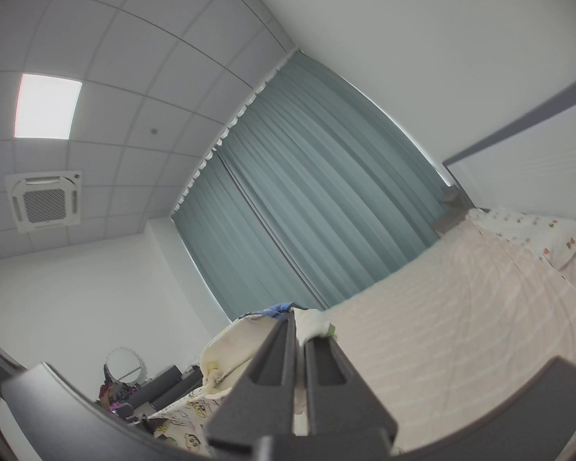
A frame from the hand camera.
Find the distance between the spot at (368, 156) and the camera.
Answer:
62.3 in
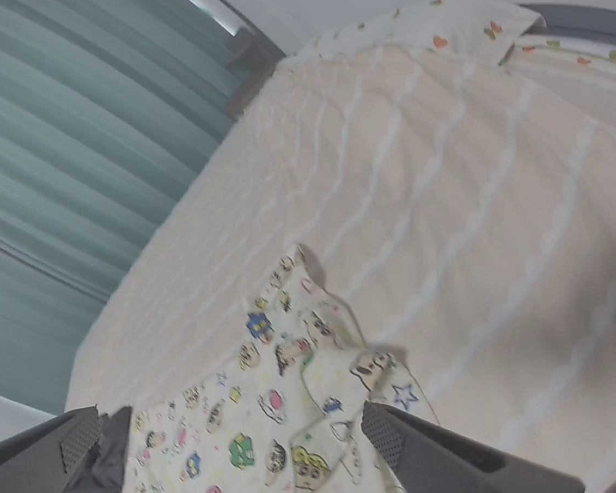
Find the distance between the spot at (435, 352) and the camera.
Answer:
9.8 in
